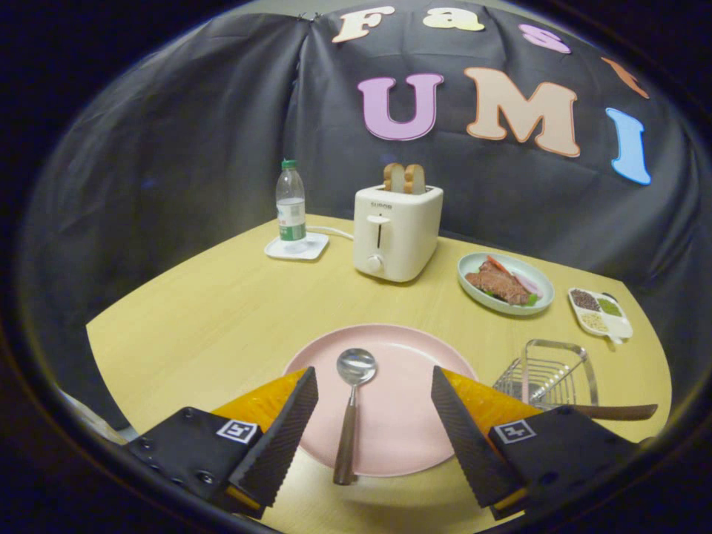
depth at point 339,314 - 14.4 in
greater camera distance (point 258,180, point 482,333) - point 258,180
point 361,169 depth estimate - 28.6 in
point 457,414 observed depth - 3.3 in
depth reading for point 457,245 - 23.6 in
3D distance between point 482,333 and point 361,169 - 25.8 in
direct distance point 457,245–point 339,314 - 15.9 in
